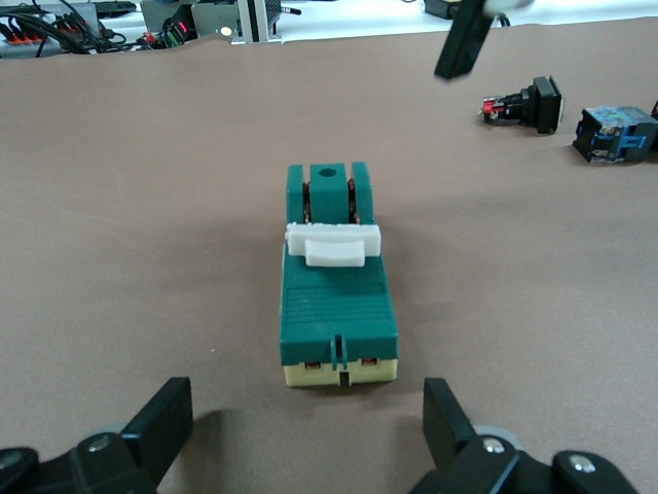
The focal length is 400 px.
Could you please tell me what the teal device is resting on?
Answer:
A plain brownish surface
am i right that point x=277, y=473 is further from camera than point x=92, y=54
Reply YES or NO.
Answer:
NO
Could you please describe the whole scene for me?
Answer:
A teal, white and cream plastic device sits in the middle of a plain brownish surface, with black gripper parts reaching in from the bottom corners. Two smaller dark components lie toward the upper right, one with a bit of red and the other with some blue. Cables and other equipment are partly visible along the top edge.
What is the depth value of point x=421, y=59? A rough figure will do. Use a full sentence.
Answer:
Point x=421, y=59 lies at roughly 21 inches from the camera.
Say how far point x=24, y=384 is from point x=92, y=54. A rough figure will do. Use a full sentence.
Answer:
Point x=92, y=54 lies at a distance from point x=24, y=384 of about 25 inches.
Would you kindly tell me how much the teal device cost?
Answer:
The photo can't tell me that.
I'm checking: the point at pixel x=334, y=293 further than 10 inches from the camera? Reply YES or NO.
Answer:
NO
